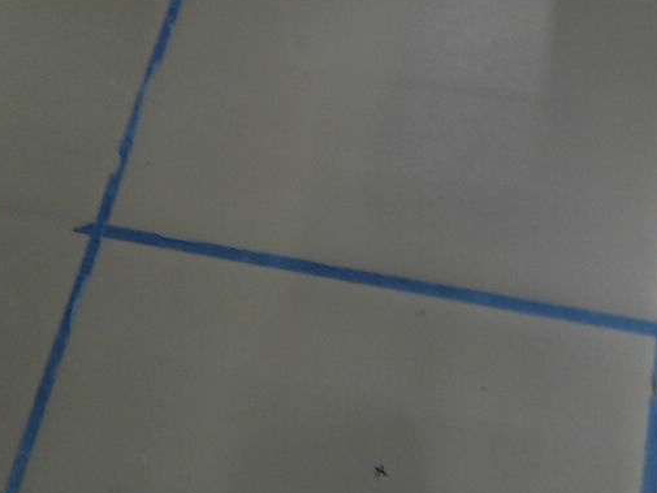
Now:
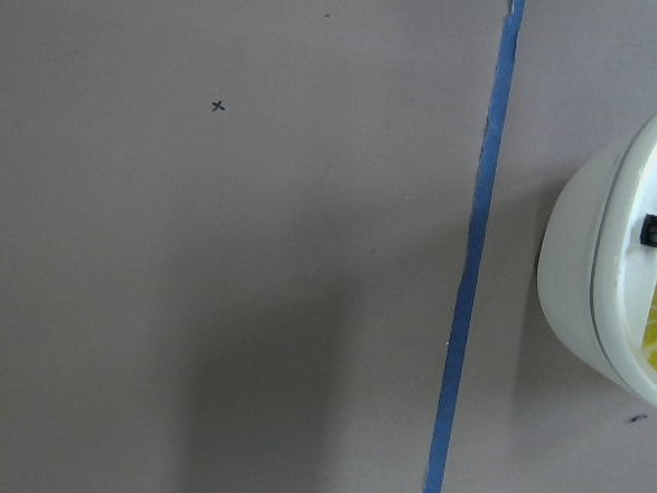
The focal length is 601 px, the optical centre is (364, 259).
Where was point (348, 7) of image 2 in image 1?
[503, 381]
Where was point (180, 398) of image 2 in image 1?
out of view
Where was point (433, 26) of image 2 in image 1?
[584, 404]
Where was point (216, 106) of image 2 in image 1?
[379, 471]
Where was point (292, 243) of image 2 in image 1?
out of view
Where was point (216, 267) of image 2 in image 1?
out of view
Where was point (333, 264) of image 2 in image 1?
out of view
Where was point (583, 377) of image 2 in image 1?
out of view
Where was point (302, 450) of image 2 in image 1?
out of view
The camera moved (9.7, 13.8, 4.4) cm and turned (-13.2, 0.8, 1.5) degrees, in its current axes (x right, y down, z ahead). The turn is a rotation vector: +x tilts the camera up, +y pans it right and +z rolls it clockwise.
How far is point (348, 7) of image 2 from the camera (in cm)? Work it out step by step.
In image 1: (503, 381)
Lens distortion: small
With the camera's turn undone = (503, 381) rotated by (13.2, -0.8, -1.5) degrees = (493, 237)
Shift in y = 237 - 7 = 230 px
Pixels from centre = 237 - 259 = -22 px
Depth = (focal length · move down - pixels from centre · move ahead) / shift = (601 · 13.8 - (-22) · 4.4) / 230 = (8293.8 - (-96.8)) / 230 = 8390.6 / 230 = 36.5 cm
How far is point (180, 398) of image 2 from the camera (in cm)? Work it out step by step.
In image 1: out of view, so can't triangulate
Estimated depth ≈ 36.9 cm
